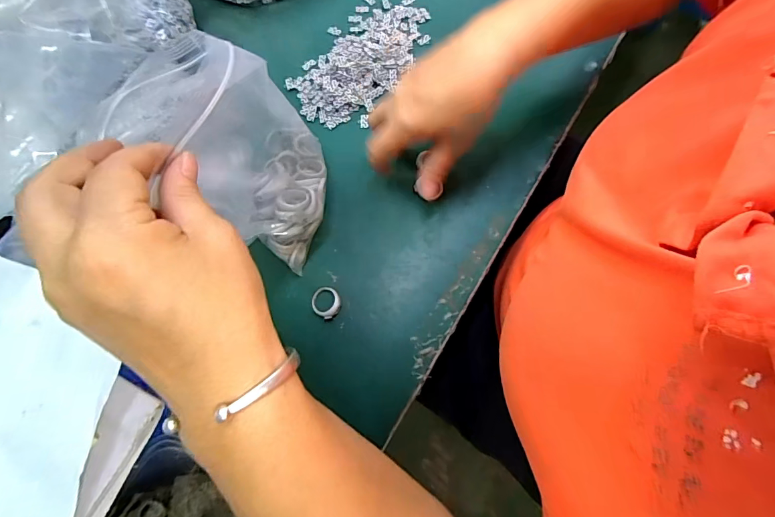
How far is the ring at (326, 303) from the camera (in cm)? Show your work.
Endpoints: (326, 286), (326, 321)
Physical size ≈ 3.0 cm
Size in pixels = 321 - 286 = 35 px
Focal length ≈ 390 px
Depth = focal length * physical size / size in pixels = 390 * 3.0 / 35 = 33.4 cm
